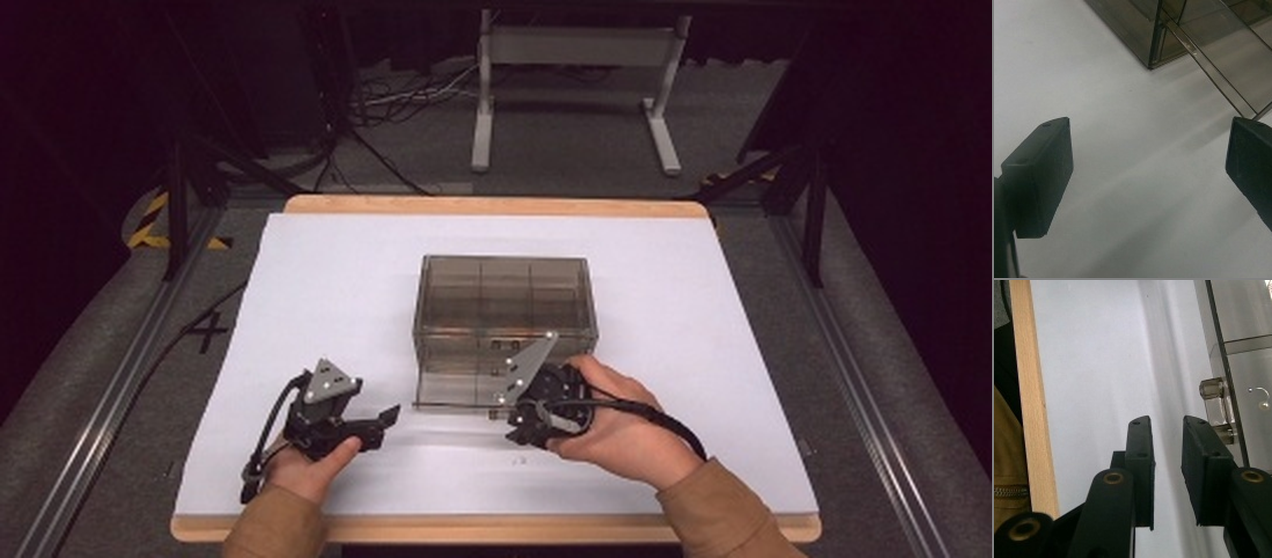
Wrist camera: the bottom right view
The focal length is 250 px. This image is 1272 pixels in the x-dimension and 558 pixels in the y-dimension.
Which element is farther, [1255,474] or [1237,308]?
[1237,308]

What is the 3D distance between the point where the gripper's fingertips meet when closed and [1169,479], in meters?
0.068

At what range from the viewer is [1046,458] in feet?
0.640

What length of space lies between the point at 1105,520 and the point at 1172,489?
0.395ft

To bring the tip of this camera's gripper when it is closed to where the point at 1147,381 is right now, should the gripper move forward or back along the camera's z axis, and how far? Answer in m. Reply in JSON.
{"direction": "forward", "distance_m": 0.070}

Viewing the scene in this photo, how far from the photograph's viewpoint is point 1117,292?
0.634 ft

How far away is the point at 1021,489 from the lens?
8.26 inches

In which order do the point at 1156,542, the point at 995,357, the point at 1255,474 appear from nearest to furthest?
the point at 1255,474 < the point at 1156,542 < the point at 995,357

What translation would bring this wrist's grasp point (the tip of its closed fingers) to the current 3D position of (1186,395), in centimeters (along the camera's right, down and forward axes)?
(2.4, -2.5, 6.6)

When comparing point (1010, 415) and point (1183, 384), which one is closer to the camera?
point (1183, 384)

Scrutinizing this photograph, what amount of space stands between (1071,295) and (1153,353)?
0.259 feet

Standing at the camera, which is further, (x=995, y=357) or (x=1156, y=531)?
(x=995, y=357)

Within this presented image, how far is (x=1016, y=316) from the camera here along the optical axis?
0.216 meters

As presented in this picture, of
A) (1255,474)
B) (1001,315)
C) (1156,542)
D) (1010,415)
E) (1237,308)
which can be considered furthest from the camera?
(1001,315)

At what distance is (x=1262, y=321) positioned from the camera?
0.183 m

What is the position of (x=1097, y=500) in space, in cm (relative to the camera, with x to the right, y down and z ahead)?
(-0.9, 2.0, 6.2)

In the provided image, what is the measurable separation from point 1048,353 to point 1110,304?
2.36 inches

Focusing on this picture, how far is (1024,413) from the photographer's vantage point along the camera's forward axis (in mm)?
203

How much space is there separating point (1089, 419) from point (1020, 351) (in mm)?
90

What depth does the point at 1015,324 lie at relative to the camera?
21.6 cm

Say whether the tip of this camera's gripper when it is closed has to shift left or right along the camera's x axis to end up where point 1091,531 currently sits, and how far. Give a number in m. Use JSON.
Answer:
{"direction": "left", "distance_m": 0.023}

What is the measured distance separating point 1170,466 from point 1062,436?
0.256 feet

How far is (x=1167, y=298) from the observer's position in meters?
0.190

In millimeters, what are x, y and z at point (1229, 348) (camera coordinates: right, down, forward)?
(71, -51, 181)

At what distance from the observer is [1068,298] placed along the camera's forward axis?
0.640 feet

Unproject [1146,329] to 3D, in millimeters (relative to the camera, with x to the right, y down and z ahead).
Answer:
(10, -67, 188)
